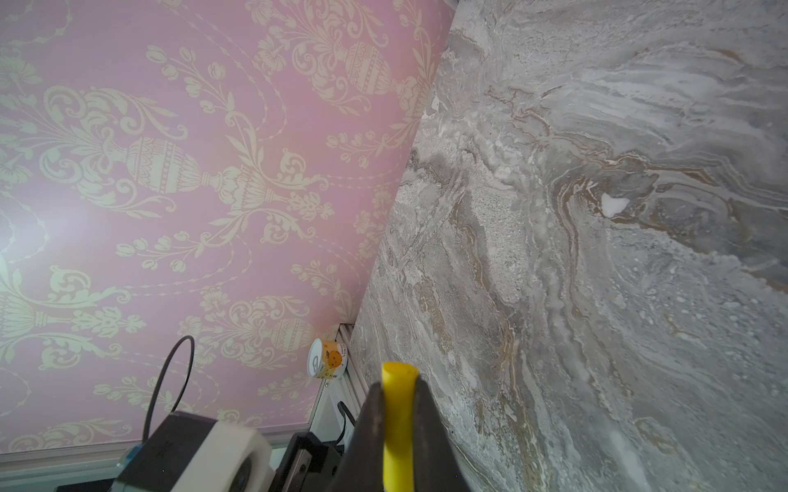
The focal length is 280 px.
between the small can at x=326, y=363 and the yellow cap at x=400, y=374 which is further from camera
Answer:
the small can
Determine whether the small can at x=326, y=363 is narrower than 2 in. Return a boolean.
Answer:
false
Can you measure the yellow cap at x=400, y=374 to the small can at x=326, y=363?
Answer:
about 0.549 m
